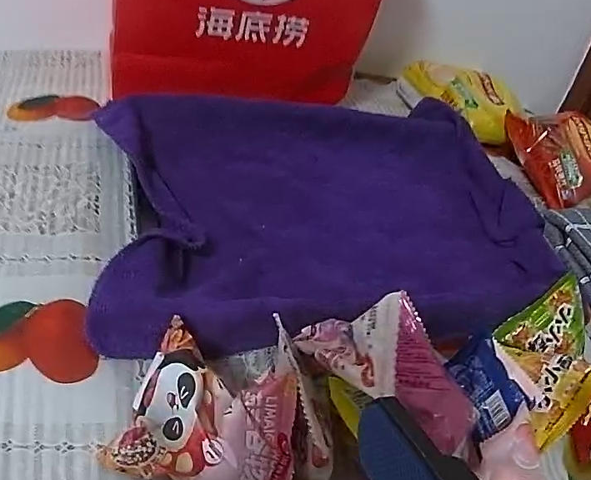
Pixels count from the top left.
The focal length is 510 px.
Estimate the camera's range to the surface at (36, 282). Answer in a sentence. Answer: The surface at (36, 282) has a depth from the camera of 27 centimeters.
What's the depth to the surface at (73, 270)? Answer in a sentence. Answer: The depth of the surface at (73, 270) is 28 centimeters.
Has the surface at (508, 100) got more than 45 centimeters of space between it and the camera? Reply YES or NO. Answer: YES
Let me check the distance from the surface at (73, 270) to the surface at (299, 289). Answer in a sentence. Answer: Going straight from the surface at (73, 270) to the surface at (299, 289) covers 14 centimeters.
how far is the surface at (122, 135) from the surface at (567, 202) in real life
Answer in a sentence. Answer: The actual distance between the surface at (567, 202) and the surface at (122, 135) is close to 45 centimeters.
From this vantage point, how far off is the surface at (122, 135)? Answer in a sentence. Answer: The surface at (122, 135) is at a depth of 34 centimeters.
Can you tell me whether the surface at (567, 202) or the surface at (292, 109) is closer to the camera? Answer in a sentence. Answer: In the comparison between the surface at (567, 202) and the surface at (292, 109), the closer to the camera is the surface at (292, 109).
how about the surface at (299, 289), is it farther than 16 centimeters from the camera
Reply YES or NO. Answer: YES
